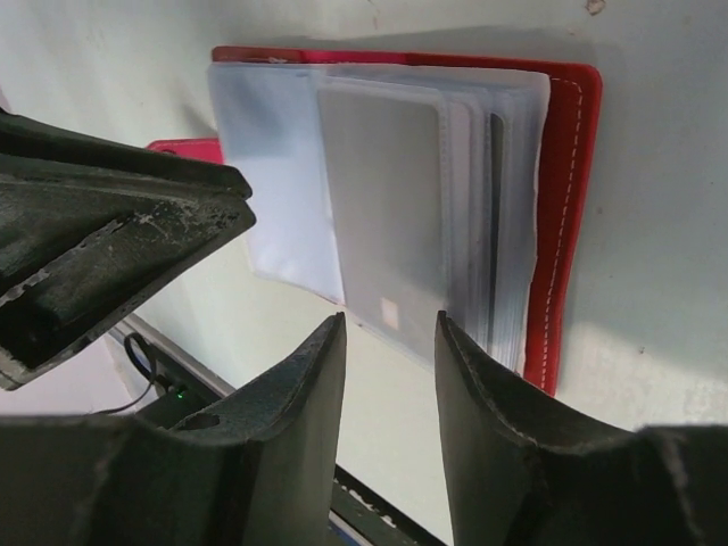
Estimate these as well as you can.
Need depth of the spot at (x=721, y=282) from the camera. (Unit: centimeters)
10.5 cm
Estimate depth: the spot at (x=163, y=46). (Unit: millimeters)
240 mm
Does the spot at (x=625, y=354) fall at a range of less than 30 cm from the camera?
yes
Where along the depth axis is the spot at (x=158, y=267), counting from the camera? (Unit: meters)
0.161 m
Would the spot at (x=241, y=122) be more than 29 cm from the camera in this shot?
no
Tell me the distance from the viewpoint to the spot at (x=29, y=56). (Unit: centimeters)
39.6 cm
